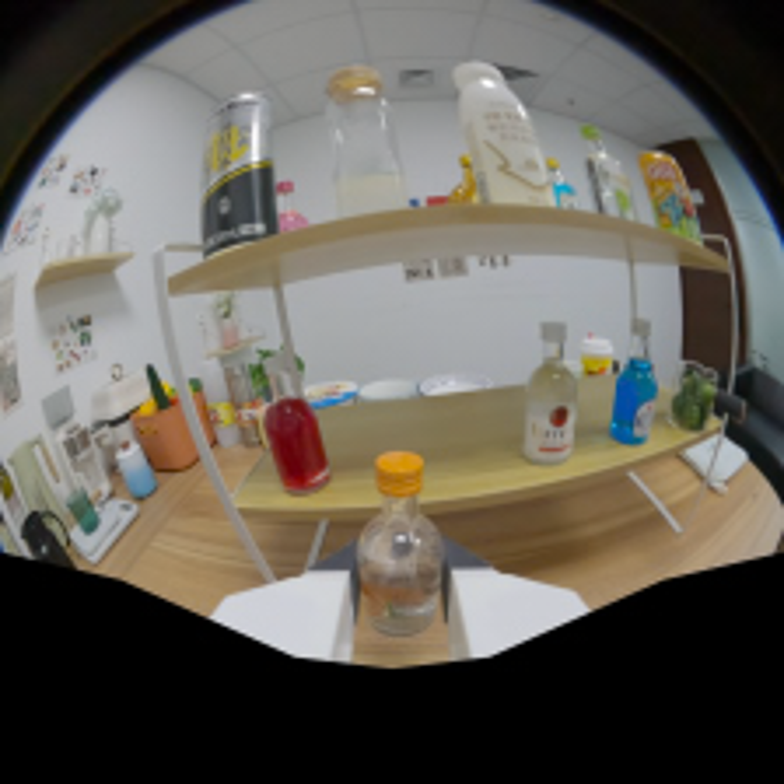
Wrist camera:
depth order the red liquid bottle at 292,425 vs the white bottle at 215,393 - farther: the white bottle
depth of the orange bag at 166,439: 534 millimetres
